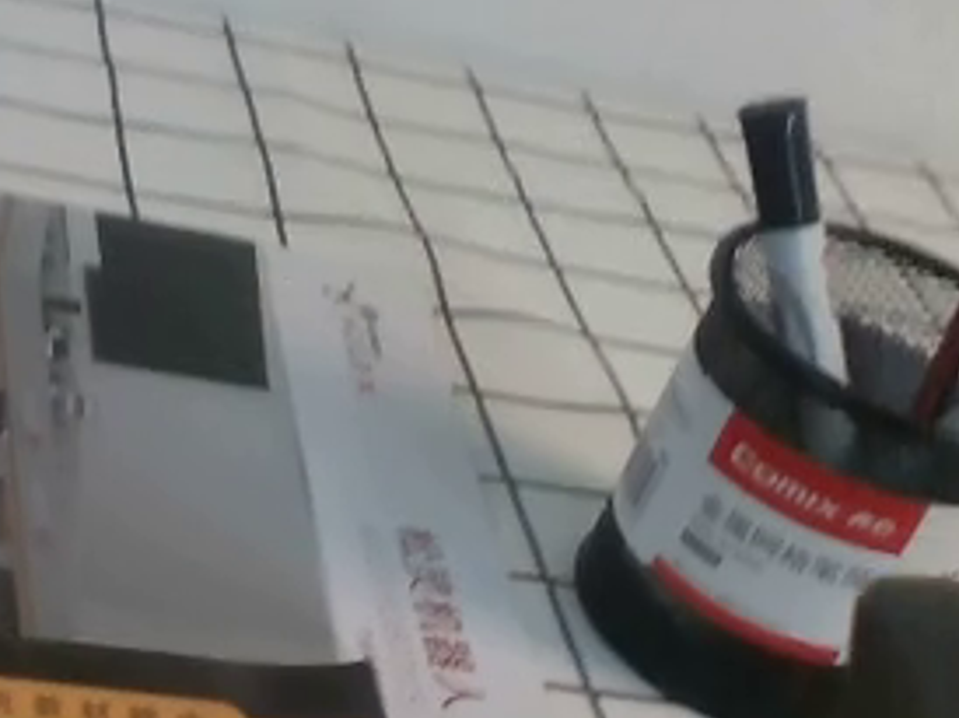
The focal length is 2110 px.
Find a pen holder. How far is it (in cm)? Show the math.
Position in the image: (778, 488)
Edges: (630, 660), (955, 270)
Apparent size = √((955 − 630)² + (660 − 270)²) = 508 px
Physical size ≈ 11.6 cm
Depth = focal length × physical size ÷ apparent size = 2110 × 11.6 ÷ 508 = 48.2 cm
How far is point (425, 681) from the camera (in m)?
0.47
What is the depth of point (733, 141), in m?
0.75
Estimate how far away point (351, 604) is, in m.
0.48
